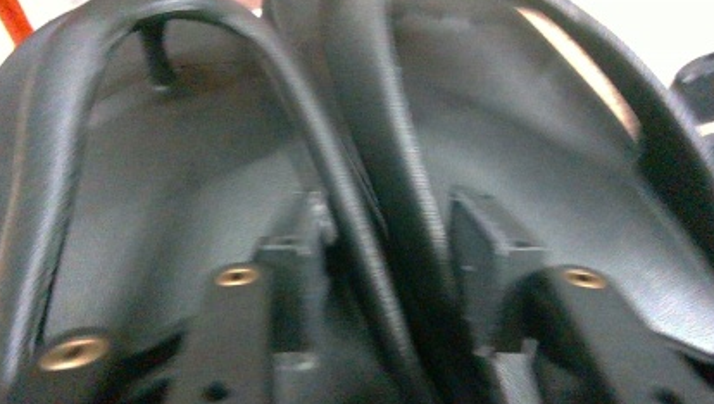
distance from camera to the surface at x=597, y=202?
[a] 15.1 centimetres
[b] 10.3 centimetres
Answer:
[a]
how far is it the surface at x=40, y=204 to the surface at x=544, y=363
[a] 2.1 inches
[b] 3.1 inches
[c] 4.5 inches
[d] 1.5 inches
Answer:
[c]
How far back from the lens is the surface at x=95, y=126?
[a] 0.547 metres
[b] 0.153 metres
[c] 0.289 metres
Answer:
[b]
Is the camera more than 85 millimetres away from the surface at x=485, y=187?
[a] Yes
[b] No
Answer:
[a]
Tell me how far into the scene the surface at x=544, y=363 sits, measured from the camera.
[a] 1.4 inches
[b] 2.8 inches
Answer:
[b]
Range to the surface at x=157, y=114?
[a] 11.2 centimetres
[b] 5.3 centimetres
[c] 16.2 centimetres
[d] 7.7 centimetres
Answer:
[c]
